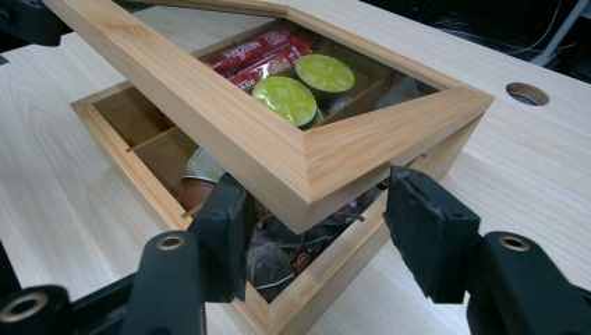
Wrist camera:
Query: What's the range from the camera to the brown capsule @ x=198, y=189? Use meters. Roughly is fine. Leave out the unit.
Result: 0.20
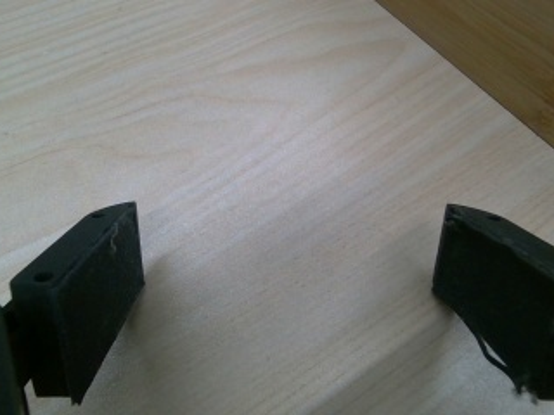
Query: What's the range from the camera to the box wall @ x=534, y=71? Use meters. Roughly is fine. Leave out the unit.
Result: 0.12
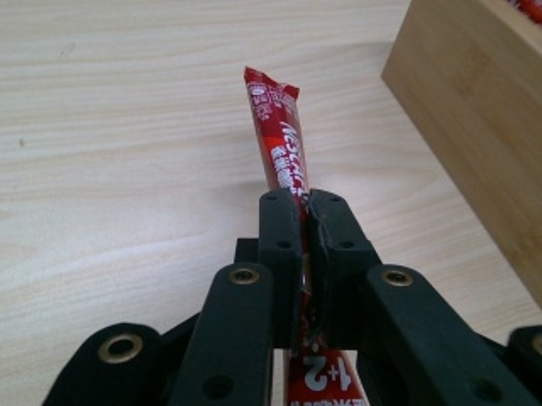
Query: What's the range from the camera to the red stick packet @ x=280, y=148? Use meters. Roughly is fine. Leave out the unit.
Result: 0.13
